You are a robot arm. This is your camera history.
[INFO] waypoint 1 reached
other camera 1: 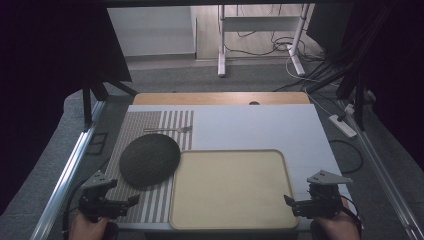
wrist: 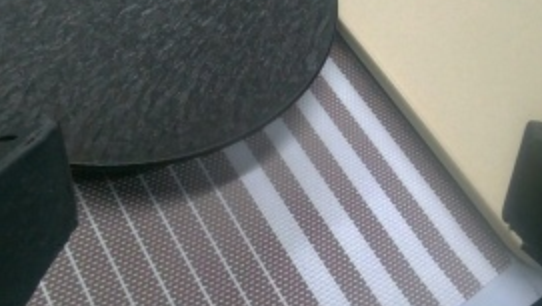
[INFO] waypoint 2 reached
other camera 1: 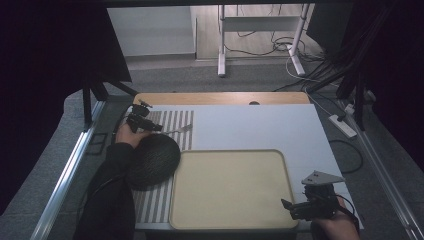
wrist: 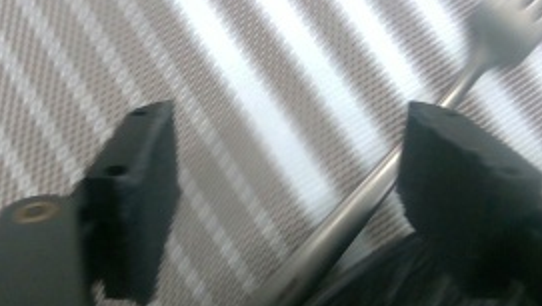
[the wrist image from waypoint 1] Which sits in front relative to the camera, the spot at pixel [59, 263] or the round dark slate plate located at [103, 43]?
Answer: spot at pixel [59, 263]
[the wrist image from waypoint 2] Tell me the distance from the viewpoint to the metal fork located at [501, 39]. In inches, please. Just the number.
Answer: 5.8
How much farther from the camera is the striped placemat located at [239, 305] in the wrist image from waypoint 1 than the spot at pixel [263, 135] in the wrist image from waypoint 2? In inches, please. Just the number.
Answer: 1.4
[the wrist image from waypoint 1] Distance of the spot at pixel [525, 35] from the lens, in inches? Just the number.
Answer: 10.4
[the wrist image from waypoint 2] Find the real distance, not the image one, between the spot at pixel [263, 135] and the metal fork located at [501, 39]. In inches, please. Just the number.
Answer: 3.5
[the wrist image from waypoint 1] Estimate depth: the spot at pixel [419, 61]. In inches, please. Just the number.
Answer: 9.5
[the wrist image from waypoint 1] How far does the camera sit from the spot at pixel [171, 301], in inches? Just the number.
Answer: 6.4
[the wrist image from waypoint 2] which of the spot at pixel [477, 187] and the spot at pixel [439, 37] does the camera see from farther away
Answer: spot at pixel [439, 37]
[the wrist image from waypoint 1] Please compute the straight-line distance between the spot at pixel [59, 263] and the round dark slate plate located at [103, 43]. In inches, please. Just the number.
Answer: 3.9
